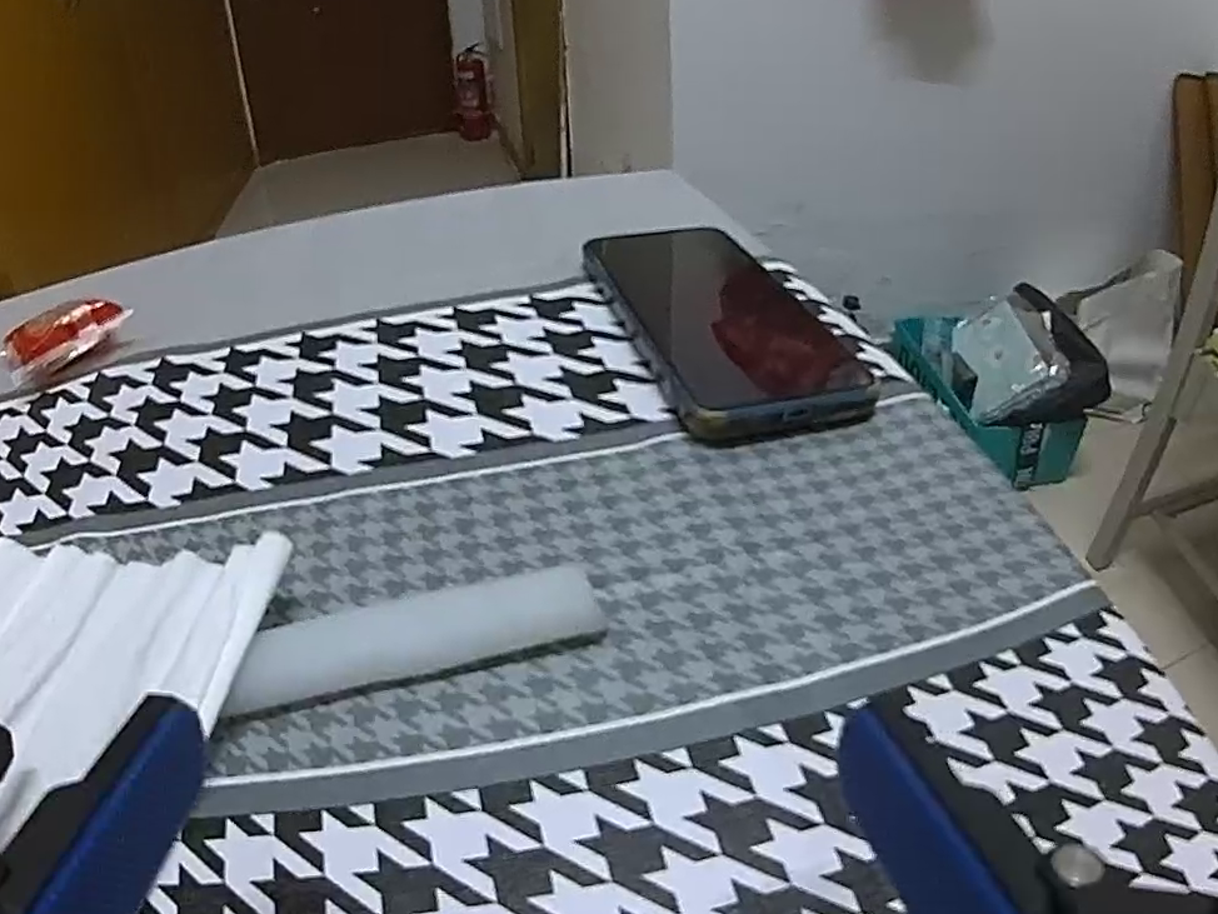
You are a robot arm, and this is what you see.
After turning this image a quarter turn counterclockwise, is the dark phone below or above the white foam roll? above
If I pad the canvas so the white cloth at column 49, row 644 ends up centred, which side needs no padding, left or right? right
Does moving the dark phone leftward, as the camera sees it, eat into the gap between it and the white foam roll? yes
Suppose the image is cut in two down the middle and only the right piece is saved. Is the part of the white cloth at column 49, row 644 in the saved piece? no
